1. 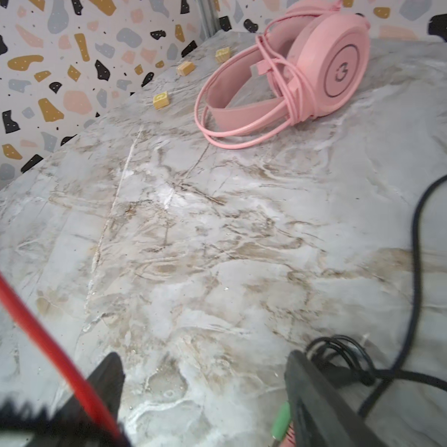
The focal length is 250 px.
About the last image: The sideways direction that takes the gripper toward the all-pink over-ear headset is right.
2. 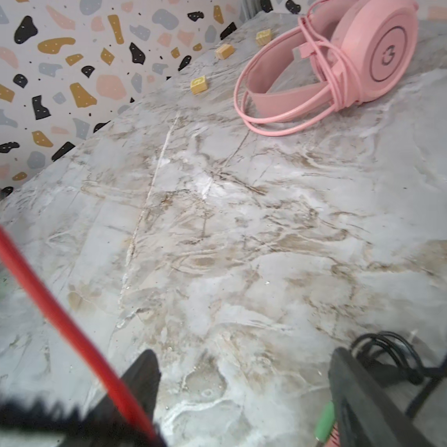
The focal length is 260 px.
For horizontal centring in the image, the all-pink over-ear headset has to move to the left.
